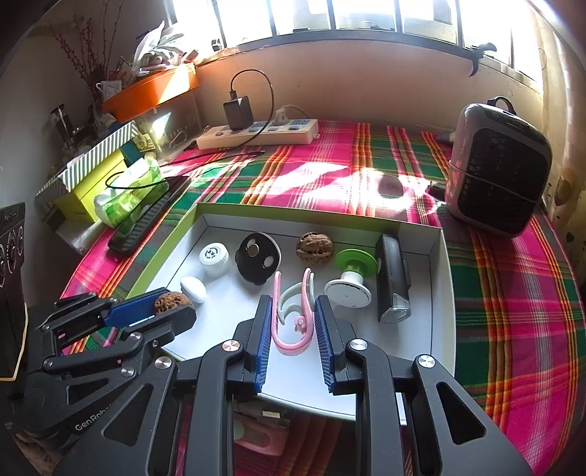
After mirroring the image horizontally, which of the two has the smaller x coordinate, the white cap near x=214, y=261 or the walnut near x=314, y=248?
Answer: The walnut.
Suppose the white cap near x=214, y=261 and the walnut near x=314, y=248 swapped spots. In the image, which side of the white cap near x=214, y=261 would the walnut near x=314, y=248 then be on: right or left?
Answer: Left.
